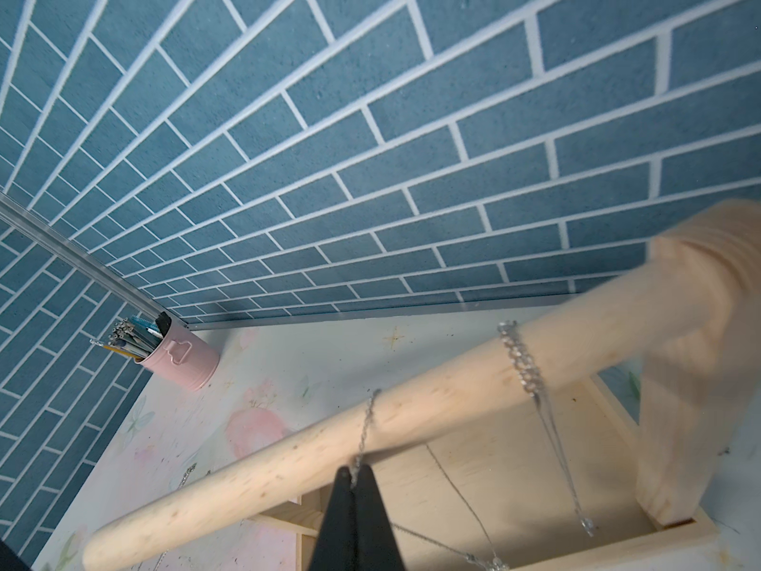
Looking at the picture, what's the actual width of the pink cup located at [182, 359]? Answer in centimetres. -> 11.3 centimetres
